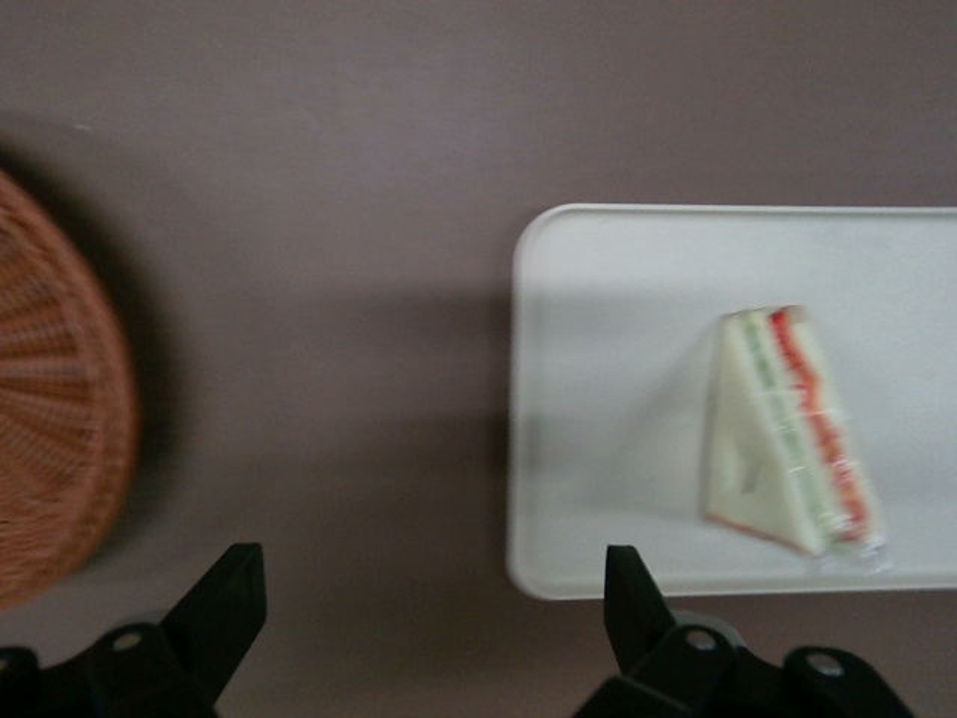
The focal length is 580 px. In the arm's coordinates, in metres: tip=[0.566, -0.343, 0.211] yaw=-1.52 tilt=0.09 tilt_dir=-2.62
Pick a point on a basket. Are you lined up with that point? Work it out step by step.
Basket: pixel (68, 392)
Spot straight below the gripper: (448, 370)
Gap right in the picture ~ -0.226 m
Gap up in the picture ~ -0.005 m
Picture right, in the arm's axes = (cos(yaw), sin(yaw)) = (cos(-1.52), sin(-1.52)) = (0.051, -0.999)
Picture up, in the arm's axes = (-sin(yaw), cos(yaw)) = (0.999, 0.051)
Move = gap right * picture right + gap up * picture up = -0.226 * (0.051, -0.999) + (-0.005) * (0.999, 0.051) = (-0.017, 0.226) m
Target = tip + move = (0.566, -0.343) + (-0.017, 0.226) = (0.549, -0.117) m
Length of the move = sqrt((-0.017)**2 + 0.226**2) = 0.227 m
Lined up (within 0.02 m)? 0.227 >= 0.02, so no
